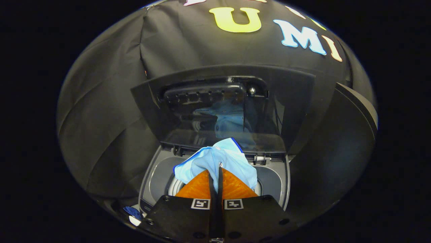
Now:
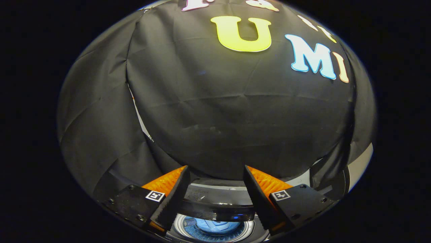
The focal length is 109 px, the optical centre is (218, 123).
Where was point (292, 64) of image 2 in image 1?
[282, 41]
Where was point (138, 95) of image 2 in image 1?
[150, 68]
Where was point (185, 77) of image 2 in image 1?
[191, 52]
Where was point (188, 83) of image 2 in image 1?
[193, 57]
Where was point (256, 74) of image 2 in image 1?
[251, 48]
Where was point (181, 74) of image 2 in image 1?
[188, 51]
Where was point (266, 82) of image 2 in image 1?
[260, 55]
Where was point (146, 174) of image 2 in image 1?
[153, 143]
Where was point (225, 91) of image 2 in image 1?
[225, 62]
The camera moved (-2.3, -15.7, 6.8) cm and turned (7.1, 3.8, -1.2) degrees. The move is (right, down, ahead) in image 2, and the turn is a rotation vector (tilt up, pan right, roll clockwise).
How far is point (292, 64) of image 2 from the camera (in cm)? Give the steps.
Match in image 1: (282, 41)
Lens distortion: too large to triangulate
Estimated depth ≈ 40.0 cm
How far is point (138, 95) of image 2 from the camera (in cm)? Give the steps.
Match in image 1: (150, 68)
Lens distortion: too large to triangulate
Estimated depth ≈ 41.3 cm
